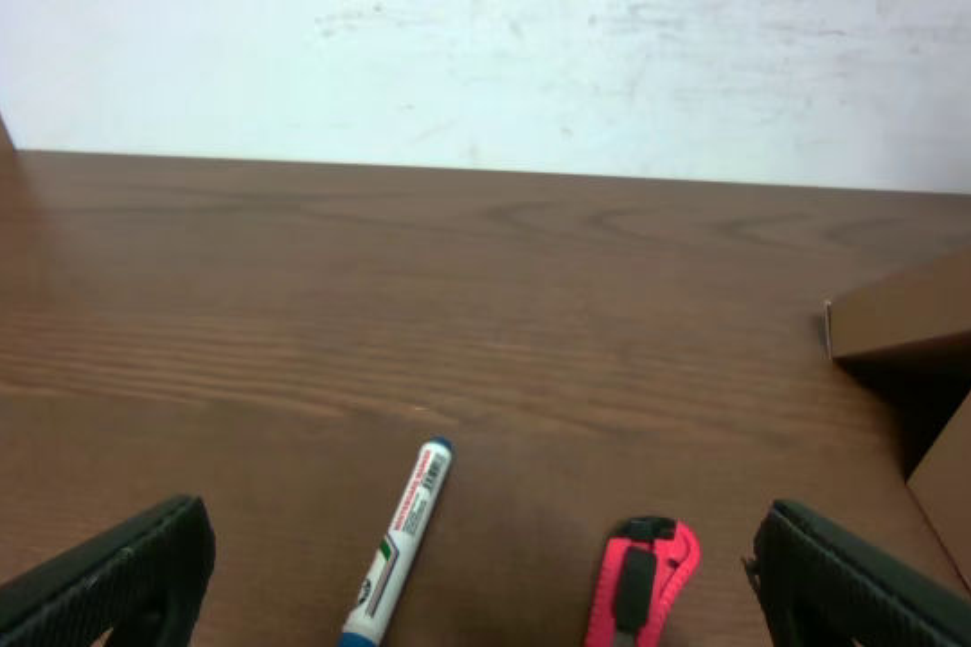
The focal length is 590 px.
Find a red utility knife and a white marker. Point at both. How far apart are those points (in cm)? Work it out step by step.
Red utility knife: at (650, 559), depth ~ 23.8 cm
White marker: at (374, 599), depth ~ 22.2 cm
Difference in the image plane ~ 11.0 cm
Depth difference = 23.8 - 22.2 = 1.6 cm
Distance = sqrt(difference in the image plane**2 + depth difference**2) = sqrt(11.0**2 + 1.6**2) = 11.1 cm
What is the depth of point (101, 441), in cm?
30.2
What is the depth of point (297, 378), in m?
0.343
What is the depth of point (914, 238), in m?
0.492
